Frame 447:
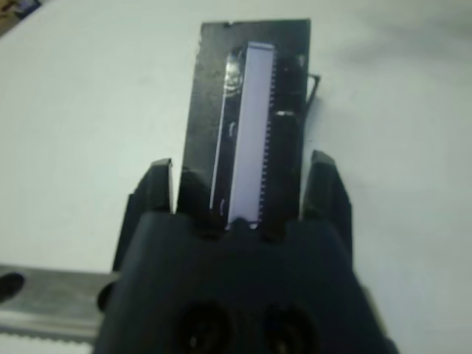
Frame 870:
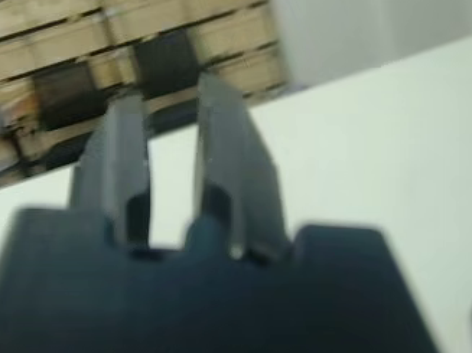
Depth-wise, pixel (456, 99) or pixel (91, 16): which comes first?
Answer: Pixel (456, 99).
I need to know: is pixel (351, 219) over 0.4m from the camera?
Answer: No.
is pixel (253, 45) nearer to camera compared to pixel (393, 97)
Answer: No.
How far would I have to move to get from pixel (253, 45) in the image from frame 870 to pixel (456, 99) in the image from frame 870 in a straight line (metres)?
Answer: 2.379m.
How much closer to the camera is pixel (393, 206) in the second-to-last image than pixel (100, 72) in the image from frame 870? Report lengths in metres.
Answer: 2.486m.
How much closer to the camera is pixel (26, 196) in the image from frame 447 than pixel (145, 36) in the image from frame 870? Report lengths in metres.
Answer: 2.412m.
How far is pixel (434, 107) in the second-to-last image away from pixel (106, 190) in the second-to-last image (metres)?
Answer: 0.303m.
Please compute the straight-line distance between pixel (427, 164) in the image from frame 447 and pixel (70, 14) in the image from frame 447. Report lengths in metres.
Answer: 0.600m.
